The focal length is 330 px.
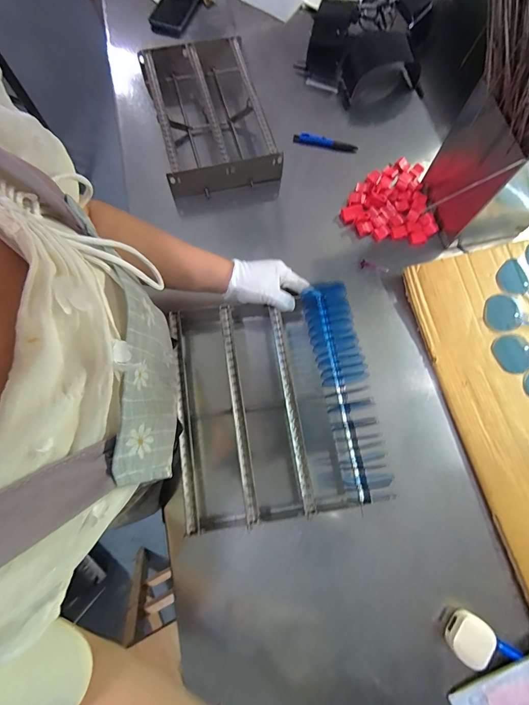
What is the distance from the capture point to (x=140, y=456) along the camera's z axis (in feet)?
0.846

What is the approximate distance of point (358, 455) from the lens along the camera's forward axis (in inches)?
17.91

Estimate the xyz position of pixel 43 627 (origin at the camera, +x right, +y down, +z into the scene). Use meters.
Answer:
(-0.124, 0.155, 0.187)

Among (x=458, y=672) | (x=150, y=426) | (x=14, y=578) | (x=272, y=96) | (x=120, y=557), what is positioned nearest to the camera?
(x=14, y=578)

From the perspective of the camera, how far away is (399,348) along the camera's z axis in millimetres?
563

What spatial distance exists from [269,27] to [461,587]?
3.766 ft

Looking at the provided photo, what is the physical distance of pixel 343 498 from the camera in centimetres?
48.8

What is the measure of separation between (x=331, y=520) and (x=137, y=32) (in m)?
1.178

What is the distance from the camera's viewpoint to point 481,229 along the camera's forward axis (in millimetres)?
623

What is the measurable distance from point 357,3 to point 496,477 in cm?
93.9

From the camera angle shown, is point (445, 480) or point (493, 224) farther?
point (493, 224)

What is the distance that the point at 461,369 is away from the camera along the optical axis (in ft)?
1.787

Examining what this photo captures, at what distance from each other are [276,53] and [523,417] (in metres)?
0.882

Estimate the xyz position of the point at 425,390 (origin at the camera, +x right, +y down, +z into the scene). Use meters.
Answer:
(0.264, 0.062, 0.543)

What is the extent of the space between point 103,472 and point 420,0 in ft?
3.442

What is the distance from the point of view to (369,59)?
0.674 meters

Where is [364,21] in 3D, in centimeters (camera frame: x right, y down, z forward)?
(20.5, -67.9, 68.0)

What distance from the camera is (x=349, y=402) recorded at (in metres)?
0.453

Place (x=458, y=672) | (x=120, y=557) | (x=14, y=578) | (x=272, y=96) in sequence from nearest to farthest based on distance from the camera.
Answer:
(x=14, y=578) < (x=458, y=672) < (x=272, y=96) < (x=120, y=557)

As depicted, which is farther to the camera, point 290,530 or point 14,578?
point 290,530

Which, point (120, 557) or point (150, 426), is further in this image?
point (120, 557)

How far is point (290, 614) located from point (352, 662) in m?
0.100

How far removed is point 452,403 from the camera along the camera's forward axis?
53.6cm
